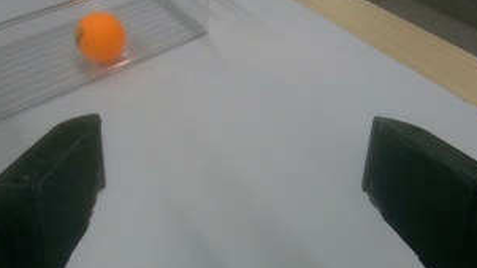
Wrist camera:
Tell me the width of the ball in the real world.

4.4cm

